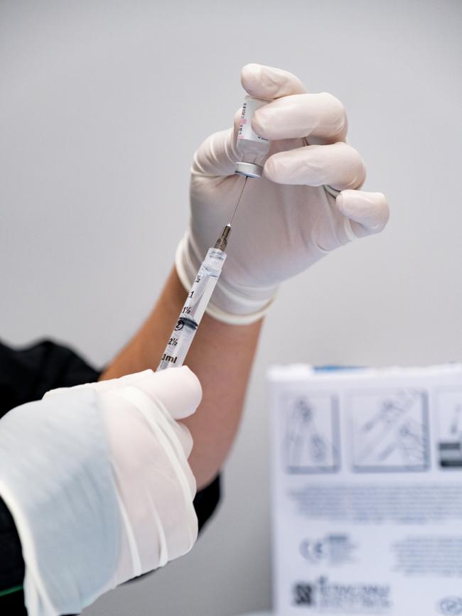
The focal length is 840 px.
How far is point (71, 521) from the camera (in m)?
0.322
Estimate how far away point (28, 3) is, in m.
0.534
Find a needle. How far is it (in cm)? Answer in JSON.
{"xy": [227, 228], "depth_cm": 38.9}
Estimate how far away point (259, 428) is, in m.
0.517
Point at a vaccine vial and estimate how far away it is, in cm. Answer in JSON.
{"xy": [250, 141], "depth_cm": 37.4}
